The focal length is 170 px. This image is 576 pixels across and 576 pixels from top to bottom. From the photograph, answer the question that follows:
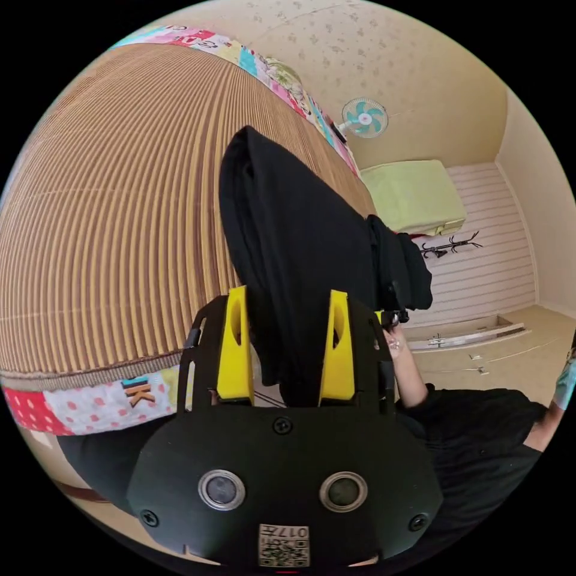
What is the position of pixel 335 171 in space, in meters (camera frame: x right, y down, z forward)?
(0.196, -0.544, 0.617)

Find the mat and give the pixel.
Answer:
(120, 210)

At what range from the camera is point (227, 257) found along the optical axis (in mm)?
181

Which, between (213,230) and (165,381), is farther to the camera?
(213,230)

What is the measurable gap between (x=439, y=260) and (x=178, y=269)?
283.3 centimetres

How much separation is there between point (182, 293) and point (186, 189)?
0.117m

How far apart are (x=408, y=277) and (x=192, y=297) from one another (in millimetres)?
756

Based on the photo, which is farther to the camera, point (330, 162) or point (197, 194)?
point (330, 162)

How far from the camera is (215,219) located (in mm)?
174

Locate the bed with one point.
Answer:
(90, 408)

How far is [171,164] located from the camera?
0.423 feet

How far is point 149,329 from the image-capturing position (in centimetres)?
10.6

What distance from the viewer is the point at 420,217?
1594mm

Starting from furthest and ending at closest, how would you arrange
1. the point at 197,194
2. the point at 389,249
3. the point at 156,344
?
the point at 389,249, the point at 197,194, the point at 156,344

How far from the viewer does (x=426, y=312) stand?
2057mm

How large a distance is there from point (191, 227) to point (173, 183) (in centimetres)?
5.9

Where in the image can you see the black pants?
(288, 240)

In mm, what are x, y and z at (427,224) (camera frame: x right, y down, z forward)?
(1684, -872, 1583)

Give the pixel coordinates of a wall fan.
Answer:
(364,117)

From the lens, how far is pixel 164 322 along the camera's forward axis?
0.118 metres

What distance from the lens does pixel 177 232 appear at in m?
0.138
